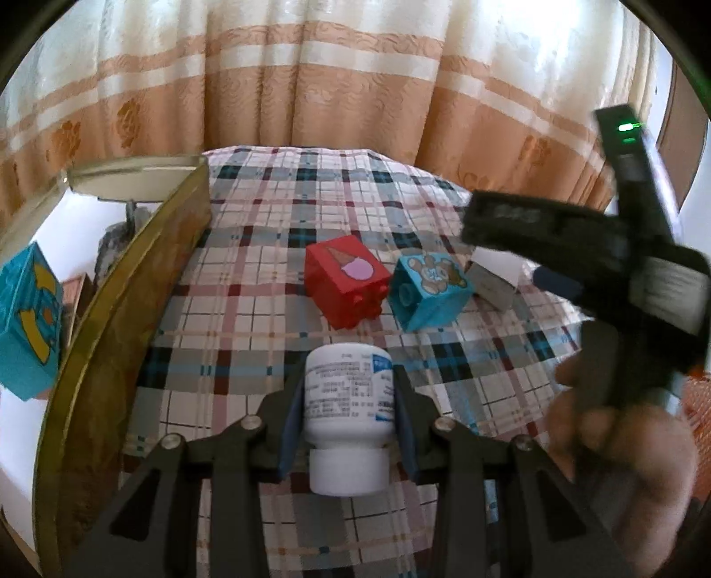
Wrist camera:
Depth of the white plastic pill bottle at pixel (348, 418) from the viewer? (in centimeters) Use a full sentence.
From the lens, the white plastic pill bottle at pixel (348, 418) is about 8.7 centimetres away.
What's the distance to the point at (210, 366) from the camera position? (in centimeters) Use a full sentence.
The scene depth at the point at (210, 366) is 12.2 centimetres.
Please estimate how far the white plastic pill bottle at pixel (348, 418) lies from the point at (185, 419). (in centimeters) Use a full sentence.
The distance of the white plastic pill bottle at pixel (348, 418) from the point at (185, 419) is about 7.9 centimetres.
